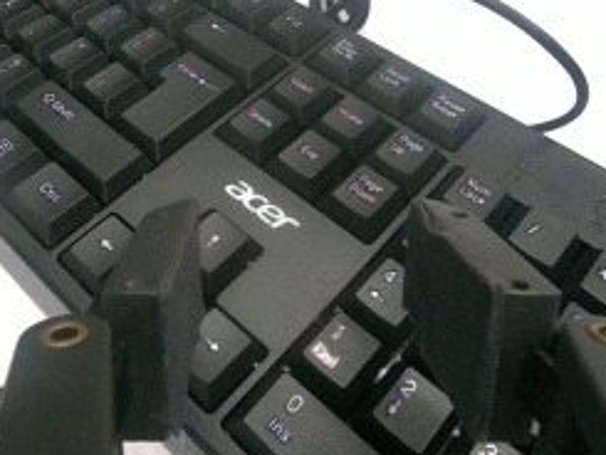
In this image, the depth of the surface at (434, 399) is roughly 0.12 m.
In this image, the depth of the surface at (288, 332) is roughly 0.13 m.
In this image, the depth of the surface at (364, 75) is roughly 0.17 m.
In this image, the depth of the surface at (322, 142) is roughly 0.15 m.
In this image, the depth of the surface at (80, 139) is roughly 0.15 m.
